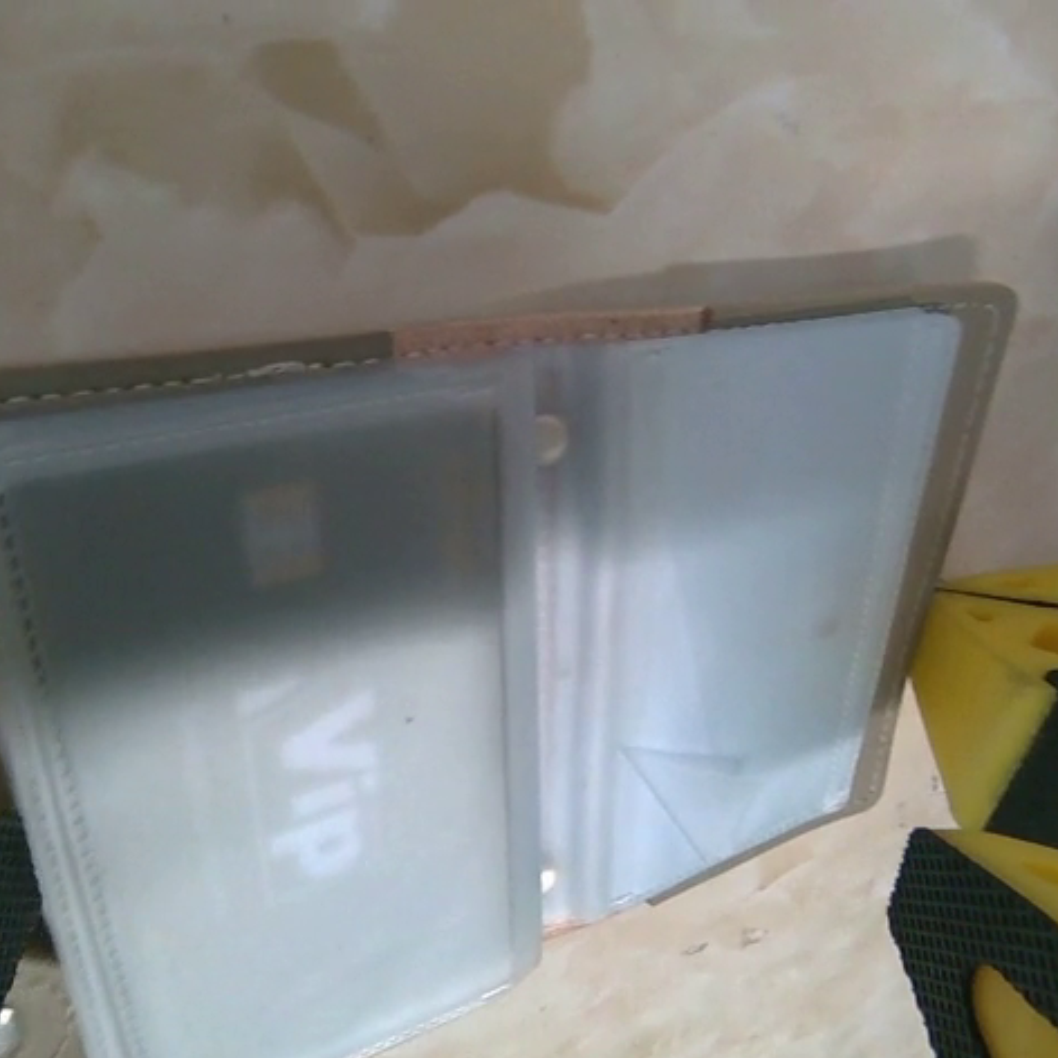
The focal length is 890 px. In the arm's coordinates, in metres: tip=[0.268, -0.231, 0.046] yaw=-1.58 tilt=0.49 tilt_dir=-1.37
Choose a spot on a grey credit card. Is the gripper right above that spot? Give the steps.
Grey credit card: at (274, 743)
Where the gripper would land: (379, 754)
Error right in the picture ≈ -0.013 m
Error up in the picture ≈ 0.005 m
Picture right, in the arm's axes = (cos(yaw), sin(yaw)) = (cos(-1.58), sin(-1.58)) = (-0.009, -1.000)
Picture up, in the arm's axes = (-sin(yaw), cos(yaw)) = (1.000, -0.009)
Move = error right × picture right + error up × picture up = -0.013 × (-0.009, -1.000) + 0.005 × (1.000, -0.009) = (0.005, 0.013) m
Goal = tip + move = (0.268, -0.231) + (0.005, 0.013) = (0.273, -0.218) m
Length of the move = √(0.005² + 0.013²) = 0.014 m
Lined up (within 0.02 m)? 0.014 < 0.02, so yes
